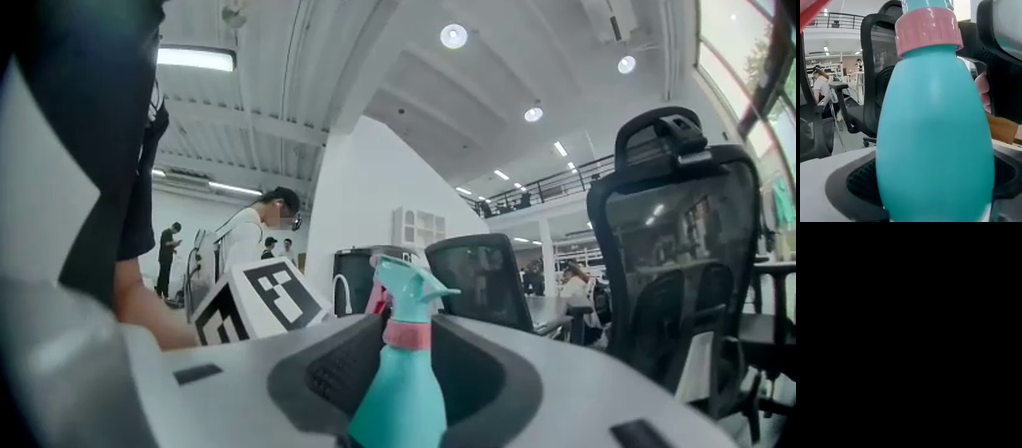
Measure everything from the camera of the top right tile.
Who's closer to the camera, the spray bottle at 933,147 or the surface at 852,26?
spray bottle at 933,147
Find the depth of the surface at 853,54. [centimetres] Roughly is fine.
455
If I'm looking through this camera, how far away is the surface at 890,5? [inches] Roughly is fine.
15
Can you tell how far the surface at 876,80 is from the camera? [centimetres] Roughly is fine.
54
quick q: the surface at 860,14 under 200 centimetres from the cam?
no
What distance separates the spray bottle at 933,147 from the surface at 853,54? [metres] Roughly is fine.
5.95
